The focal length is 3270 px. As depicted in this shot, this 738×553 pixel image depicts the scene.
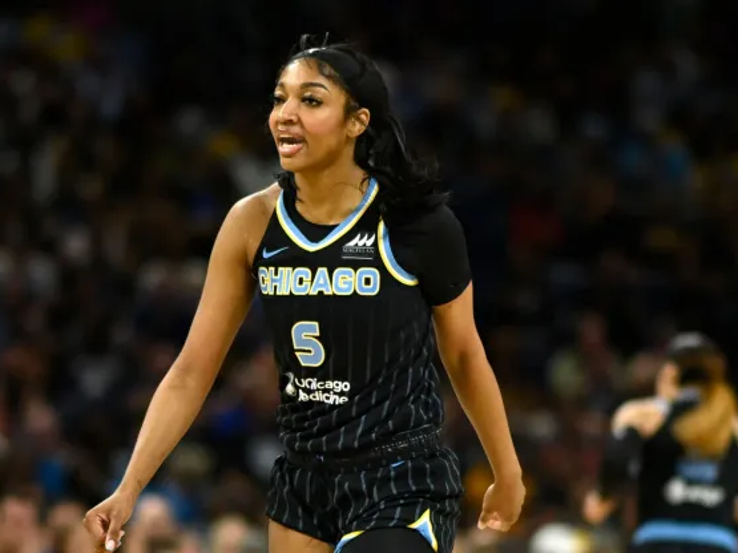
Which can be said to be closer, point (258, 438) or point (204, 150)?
point (258, 438)

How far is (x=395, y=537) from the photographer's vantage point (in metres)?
8.49

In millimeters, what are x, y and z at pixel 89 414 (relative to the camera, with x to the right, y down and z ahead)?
(-1707, 842, 19995)

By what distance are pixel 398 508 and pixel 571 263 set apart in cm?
1637

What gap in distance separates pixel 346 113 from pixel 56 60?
692 inches

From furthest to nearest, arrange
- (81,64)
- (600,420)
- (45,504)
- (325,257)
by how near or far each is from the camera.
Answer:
(81,64), (600,420), (45,504), (325,257)

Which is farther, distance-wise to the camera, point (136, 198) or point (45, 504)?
point (136, 198)

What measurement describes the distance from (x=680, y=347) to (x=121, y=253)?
938cm

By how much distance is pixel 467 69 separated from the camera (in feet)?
93.9

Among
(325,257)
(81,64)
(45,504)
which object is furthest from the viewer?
(81,64)

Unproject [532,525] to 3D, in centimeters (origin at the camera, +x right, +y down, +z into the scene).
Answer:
(93, 142, 1859)

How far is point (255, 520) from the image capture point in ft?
59.6

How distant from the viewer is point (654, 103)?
94.0 feet

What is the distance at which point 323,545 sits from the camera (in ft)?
28.9

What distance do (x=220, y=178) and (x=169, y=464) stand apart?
509 cm

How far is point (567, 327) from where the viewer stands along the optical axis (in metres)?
23.8

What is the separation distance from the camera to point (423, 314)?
8.84m

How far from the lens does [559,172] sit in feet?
86.5

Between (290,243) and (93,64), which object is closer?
(290,243)

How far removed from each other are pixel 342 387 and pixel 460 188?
16231 mm

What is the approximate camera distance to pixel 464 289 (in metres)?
8.87

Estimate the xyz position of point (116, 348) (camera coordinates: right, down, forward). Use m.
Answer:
(-1.62, 0.47, 21.01)

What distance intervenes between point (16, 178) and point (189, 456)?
12.2ft
